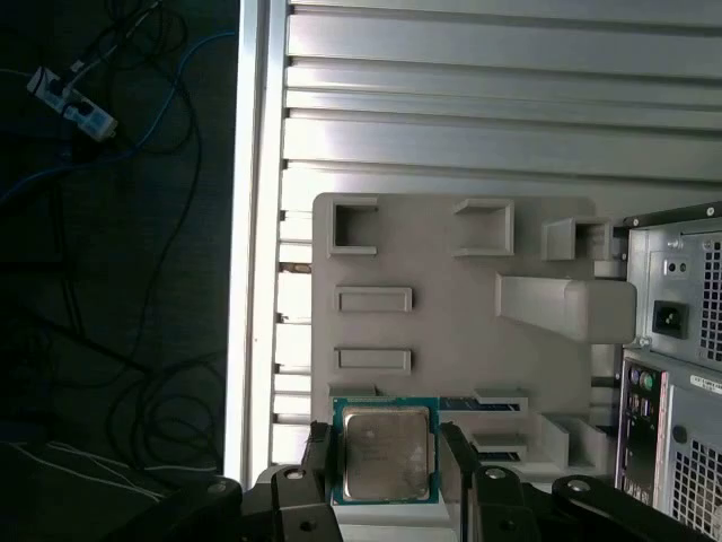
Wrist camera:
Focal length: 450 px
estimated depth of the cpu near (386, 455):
5.9 in
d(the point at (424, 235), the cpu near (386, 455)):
8.5 in
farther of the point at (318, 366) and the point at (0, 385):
the point at (0, 385)
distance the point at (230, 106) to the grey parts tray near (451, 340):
41.0 in
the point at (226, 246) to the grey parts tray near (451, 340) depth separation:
32.9 in
